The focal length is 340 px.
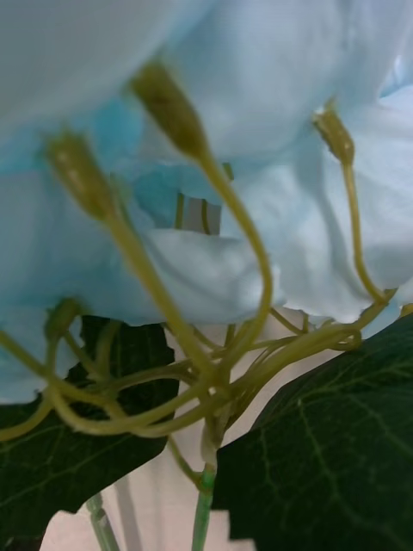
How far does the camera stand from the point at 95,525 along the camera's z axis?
13.2 centimetres

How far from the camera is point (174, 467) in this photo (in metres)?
0.13

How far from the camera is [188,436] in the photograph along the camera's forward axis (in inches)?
4.90

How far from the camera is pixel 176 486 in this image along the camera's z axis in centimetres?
12.8

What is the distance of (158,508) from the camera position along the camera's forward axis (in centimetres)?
13.0

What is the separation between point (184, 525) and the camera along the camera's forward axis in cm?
12.9
